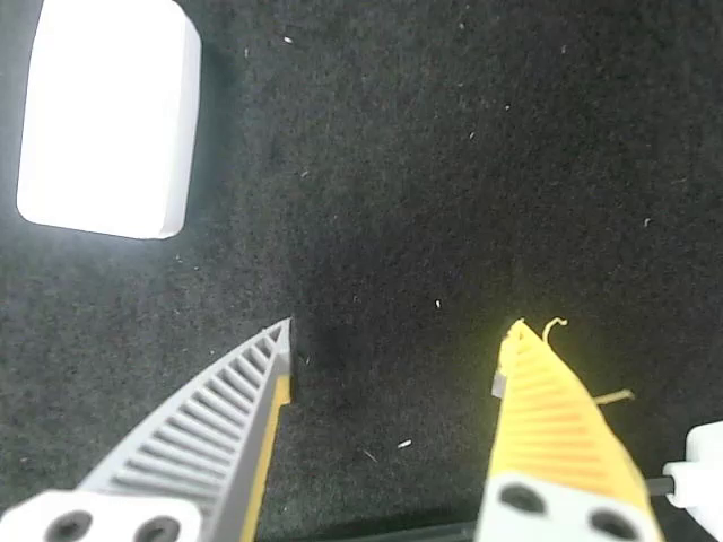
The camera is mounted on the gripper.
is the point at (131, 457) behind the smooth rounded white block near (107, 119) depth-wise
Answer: Nope
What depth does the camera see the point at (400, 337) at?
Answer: 13.8 cm
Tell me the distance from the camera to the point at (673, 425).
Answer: 14.4 cm
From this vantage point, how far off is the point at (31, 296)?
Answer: 13.3 cm
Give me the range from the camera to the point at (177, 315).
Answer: 13.5 cm
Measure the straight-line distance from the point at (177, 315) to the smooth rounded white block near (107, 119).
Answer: 5.2 cm
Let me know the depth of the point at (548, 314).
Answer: 13.9 cm
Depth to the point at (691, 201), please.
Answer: 13.7 cm
